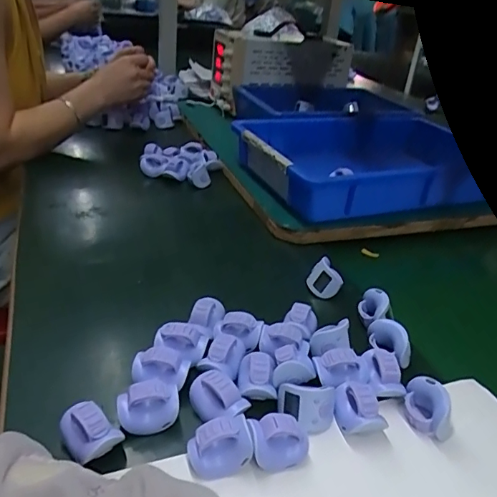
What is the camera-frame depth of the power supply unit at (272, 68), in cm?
96.8
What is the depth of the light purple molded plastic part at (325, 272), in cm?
47.7
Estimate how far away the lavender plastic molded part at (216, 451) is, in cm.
30.3
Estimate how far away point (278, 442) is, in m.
0.298
